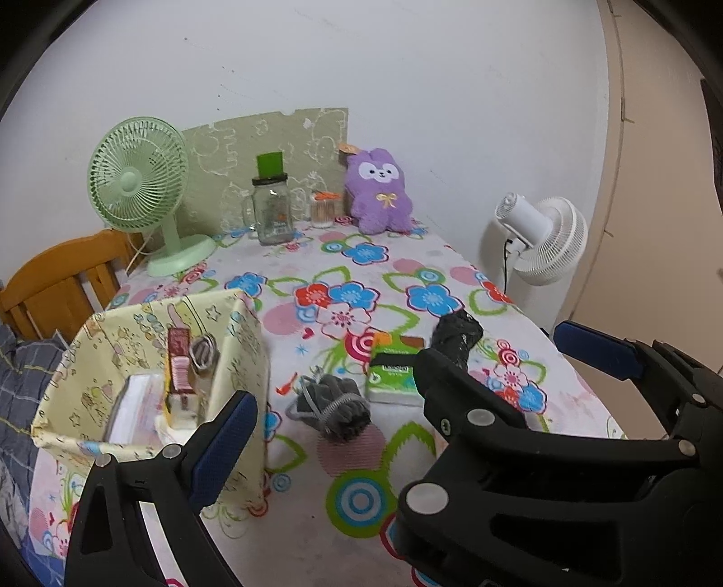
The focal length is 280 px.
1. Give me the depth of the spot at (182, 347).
The estimated depth of the spot at (182, 347) from the camera is 0.186 metres.
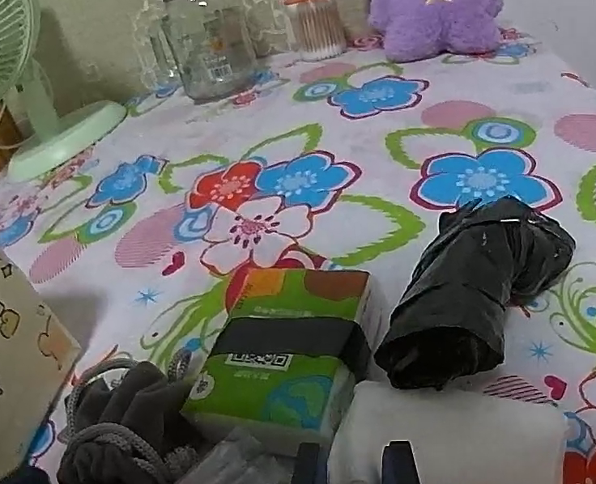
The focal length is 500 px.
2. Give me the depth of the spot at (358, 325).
The estimated depth of the spot at (358, 325) from the camera is 0.173 metres.
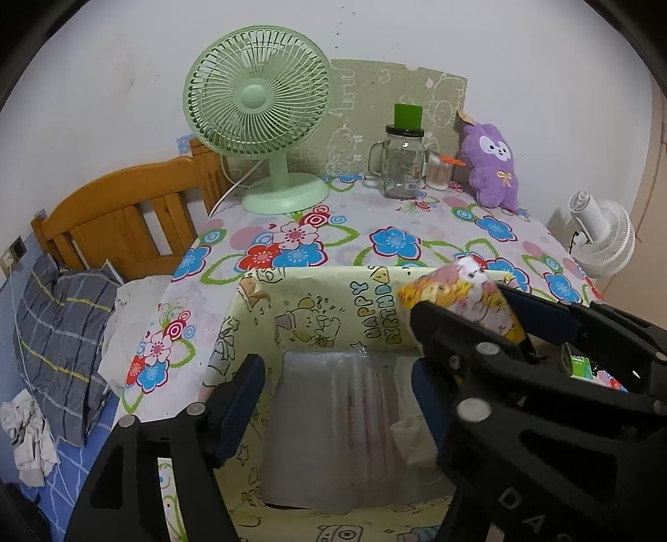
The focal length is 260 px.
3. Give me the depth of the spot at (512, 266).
The estimated depth of the spot at (512, 266) from the camera is 0.325 metres.
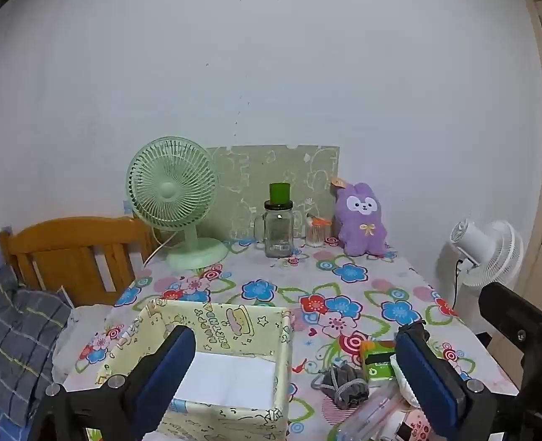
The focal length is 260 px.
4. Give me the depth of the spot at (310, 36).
The estimated depth of the spot at (310, 36) from the camera is 0.622 metres.
